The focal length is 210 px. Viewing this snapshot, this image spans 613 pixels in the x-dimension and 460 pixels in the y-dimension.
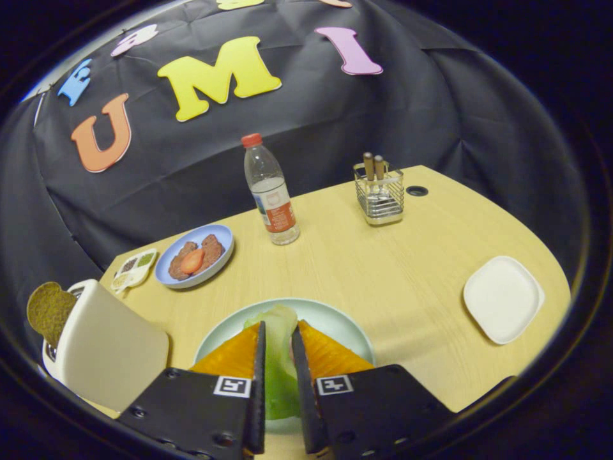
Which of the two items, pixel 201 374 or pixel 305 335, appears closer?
pixel 201 374

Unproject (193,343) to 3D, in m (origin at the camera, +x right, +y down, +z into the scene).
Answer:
(-0.159, 0.193, 0.223)

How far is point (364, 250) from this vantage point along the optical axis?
0.338 metres

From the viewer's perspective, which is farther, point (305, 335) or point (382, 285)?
point (382, 285)

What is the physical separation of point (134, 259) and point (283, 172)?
1.919ft

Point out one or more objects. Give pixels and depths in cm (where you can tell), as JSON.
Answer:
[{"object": "blue plate", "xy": [222, 239], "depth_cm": 45.0}, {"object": "cream toaster", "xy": [110, 358]}, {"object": "water bottle", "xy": [271, 195]}, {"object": "small condiment dish", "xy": [135, 268], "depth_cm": 40.7}, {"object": "wooden table", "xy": [407, 268], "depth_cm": 28.1}, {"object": "white square tray", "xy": [503, 298]}]

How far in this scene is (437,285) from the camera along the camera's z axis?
0.236 metres

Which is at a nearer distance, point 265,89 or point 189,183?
point 265,89

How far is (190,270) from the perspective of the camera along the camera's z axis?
35.8 cm

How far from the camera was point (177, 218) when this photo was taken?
644 mm

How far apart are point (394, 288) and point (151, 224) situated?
31.49 inches

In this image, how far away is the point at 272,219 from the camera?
36.4cm

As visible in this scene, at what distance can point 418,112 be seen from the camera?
593mm

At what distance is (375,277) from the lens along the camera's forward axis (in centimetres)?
28.3

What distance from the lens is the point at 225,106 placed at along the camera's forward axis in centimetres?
50.3

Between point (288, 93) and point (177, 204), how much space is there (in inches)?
22.90

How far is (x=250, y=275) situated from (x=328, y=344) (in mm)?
262

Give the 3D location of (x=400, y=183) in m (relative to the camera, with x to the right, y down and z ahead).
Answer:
(0.167, -0.093, 0.328)
